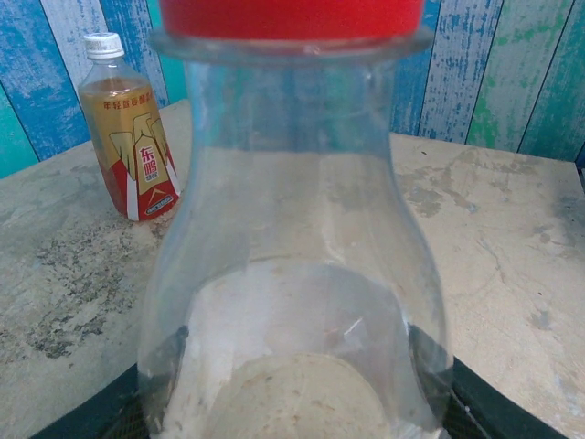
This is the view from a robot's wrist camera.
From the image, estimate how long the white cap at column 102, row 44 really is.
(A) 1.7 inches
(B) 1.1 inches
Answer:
B
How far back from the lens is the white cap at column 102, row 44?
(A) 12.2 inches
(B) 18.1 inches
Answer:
A
